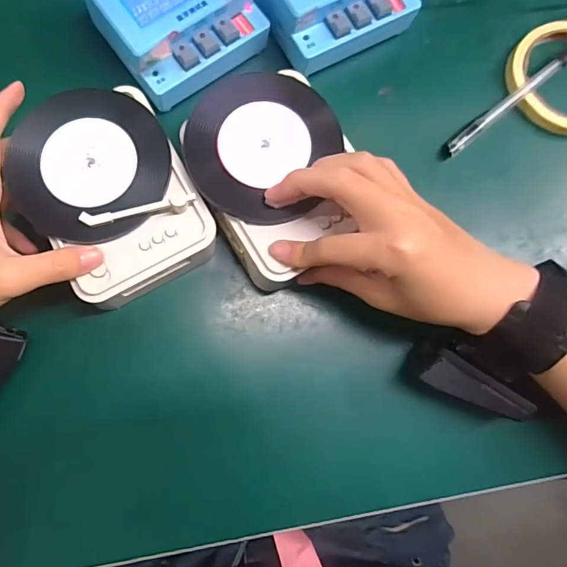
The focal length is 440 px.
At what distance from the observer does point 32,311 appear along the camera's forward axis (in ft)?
0.934

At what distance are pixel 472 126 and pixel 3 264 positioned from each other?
338mm

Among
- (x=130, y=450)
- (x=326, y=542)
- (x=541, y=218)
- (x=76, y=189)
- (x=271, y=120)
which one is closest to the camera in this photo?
(x=76, y=189)

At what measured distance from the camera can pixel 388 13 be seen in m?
0.331

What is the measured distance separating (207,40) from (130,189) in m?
0.128

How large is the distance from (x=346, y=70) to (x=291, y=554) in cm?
39.3

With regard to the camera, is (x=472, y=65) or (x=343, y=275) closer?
(x=343, y=275)

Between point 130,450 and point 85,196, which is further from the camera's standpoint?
point 130,450

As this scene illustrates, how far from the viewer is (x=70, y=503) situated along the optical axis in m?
0.299

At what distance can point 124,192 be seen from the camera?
0.263 m

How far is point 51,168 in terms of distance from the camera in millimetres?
256

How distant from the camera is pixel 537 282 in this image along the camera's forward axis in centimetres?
27.3

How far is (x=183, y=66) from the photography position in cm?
29.8

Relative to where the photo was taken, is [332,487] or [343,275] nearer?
[343,275]

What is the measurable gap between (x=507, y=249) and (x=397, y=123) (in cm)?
12.4

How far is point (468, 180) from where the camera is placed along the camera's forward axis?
35.0 cm

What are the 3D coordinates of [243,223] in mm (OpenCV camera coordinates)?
(-27, -38, 275)

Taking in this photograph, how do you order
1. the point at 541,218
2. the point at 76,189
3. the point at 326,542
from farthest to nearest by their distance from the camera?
the point at 326,542 > the point at 541,218 > the point at 76,189

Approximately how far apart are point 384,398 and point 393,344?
0.039 m

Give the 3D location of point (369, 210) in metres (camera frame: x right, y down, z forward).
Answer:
(0.044, -0.039, 0.240)

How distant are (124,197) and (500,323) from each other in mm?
235

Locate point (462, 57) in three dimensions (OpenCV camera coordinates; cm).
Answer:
(14.1, -18.3, 37.1)

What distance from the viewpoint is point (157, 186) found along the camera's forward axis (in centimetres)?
26.9
